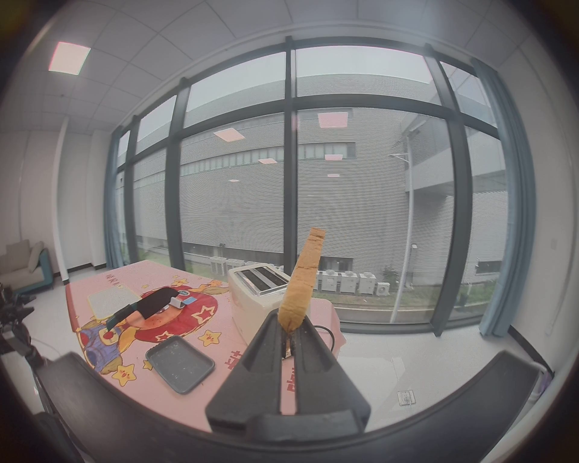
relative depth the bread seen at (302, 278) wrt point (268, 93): -1094 mm.
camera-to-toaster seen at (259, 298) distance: 282 mm.
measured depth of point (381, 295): 1182 mm.
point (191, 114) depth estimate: 1475 mm.
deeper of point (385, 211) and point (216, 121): Point (216, 121).
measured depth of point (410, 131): 908 mm.
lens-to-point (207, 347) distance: 302 mm.
